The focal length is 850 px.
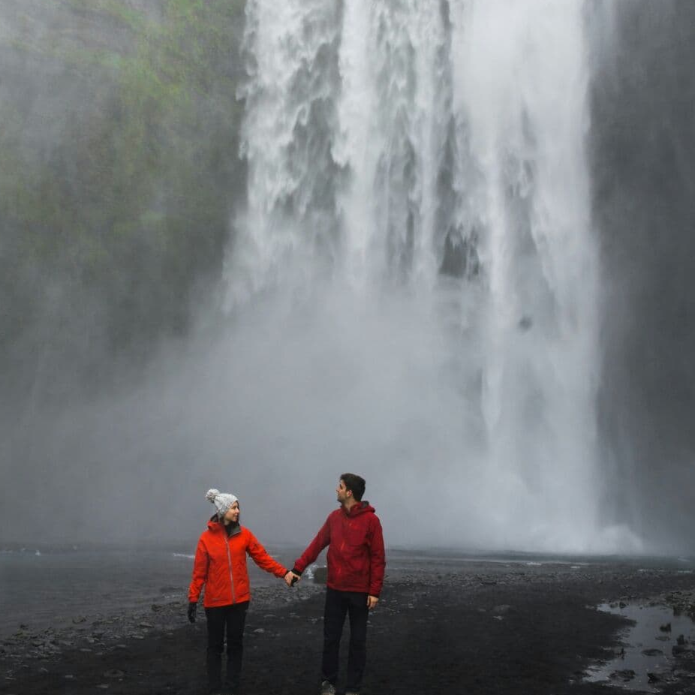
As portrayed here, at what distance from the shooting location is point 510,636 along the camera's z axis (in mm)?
11126

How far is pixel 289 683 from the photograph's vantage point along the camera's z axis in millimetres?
8161

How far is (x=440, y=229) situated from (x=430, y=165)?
310cm

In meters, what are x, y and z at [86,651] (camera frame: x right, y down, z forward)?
(-2.98, 3.48, 9.65)

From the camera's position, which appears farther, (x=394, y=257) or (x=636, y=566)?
(x=394, y=257)

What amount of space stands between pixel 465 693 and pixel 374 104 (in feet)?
121

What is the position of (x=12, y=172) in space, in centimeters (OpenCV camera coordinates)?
(-1749, -915, 4402)

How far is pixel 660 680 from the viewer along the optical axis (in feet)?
27.2

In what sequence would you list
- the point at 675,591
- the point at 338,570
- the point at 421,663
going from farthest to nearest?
the point at 675,591, the point at 421,663, the point at 338,570

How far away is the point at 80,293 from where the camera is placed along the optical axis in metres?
45.6

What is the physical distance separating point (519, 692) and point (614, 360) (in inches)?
1517

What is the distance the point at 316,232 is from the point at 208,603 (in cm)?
3500

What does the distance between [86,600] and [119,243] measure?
1316 inches

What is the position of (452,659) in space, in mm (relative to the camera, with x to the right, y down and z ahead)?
(1179, 3486, 9476)

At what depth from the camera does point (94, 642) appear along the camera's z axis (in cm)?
1029

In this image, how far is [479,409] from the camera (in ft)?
132

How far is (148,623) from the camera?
11886 millimetres

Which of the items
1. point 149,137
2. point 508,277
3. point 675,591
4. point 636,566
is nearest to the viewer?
point 675,591

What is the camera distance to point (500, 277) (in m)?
37.9

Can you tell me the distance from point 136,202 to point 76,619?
36.2 metres

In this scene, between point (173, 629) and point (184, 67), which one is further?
point (184, 67)

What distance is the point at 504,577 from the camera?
755 inches

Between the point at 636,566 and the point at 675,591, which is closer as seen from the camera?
the point at 675,591
